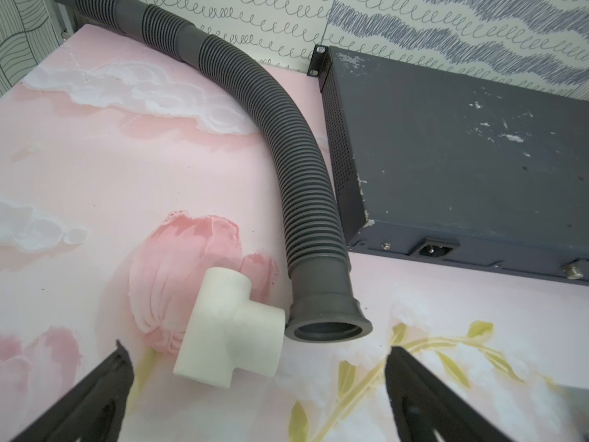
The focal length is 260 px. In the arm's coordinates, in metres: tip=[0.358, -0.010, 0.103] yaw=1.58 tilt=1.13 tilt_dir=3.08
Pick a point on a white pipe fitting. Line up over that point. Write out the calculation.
White pipe fitting: at (233, 337)
Going straight down, the gripper lands at: (237, 393)
Error right in the image ≈ -0.006 m
Error up in the image ≈ 0.024 m
Image right, in the arm's axes = (cos(yaw), sin(yaw)) = (cos(1.58), sin(1.58)) = (-0.009, 1.000)
Image up, in the arm's axes = (-sin(yaw), cos(yaw)) = (-1.000, -0.009)
Move = error right × image right + error up × image up = -0.006 × (-0.009, 1.000) + 0.024 × (-1.000, -0.009) = (-0.024, -0.006) m
New position = tip + move = (0.358, -0.010) + (-0.024, -0.006) = (0.334, -0.016) m
Distance to move = √((-0.024)² + (-0.006)²) = 0.025 m
Lined up already (within 0.02 m)? 0.025 ≥ 0.02, so no
